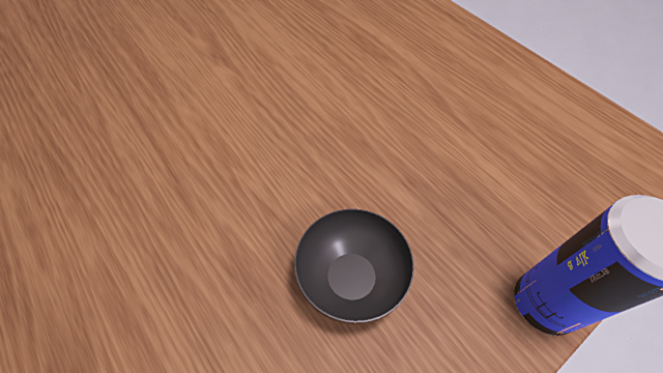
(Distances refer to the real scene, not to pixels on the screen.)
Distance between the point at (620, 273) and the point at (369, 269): 17.5 cm
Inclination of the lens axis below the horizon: 57°
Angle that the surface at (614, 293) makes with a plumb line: 0°
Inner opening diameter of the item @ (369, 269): 9.1 cm
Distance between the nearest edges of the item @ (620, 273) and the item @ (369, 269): 8.9 cm
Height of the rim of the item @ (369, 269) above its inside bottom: 3.5 cm
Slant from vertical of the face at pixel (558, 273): 0°
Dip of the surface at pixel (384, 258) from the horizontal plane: 35°
